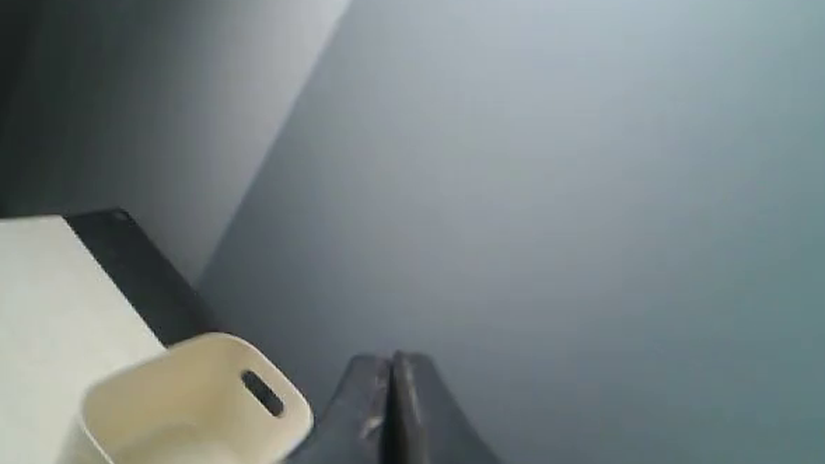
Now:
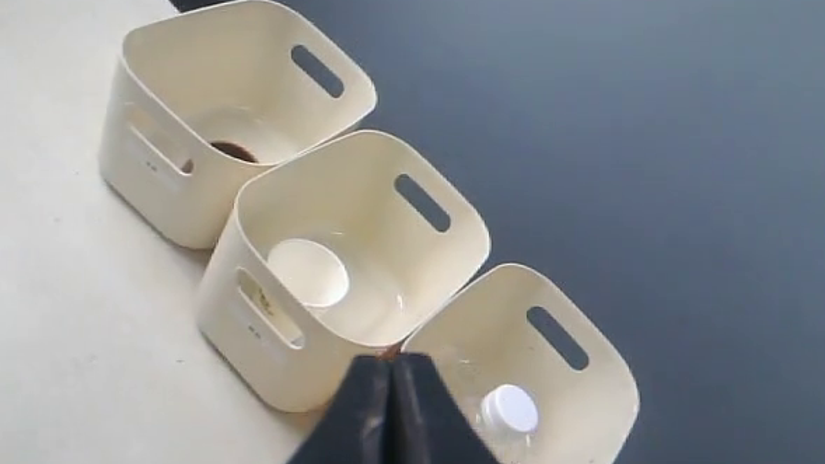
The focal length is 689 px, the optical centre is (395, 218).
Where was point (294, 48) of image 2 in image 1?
[241, 372]
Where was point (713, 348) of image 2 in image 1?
out of view
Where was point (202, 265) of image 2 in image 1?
out of view
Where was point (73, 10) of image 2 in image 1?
[46, 337]
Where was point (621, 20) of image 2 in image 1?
[534, 339]
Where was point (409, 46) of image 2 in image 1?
[356, 344]
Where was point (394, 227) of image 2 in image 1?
out of view
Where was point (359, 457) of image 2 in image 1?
on the gripper
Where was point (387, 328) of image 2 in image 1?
out of view
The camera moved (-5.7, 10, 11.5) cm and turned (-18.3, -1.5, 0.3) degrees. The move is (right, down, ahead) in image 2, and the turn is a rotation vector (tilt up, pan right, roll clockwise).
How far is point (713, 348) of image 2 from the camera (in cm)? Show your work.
In image 1: out of view, so can't triangulate
Estimated depth ≈ 94.2 cm
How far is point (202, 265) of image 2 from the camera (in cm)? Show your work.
In image 1: out of view, so can't triangulate
Estimated depth ≈ 65.5 cm
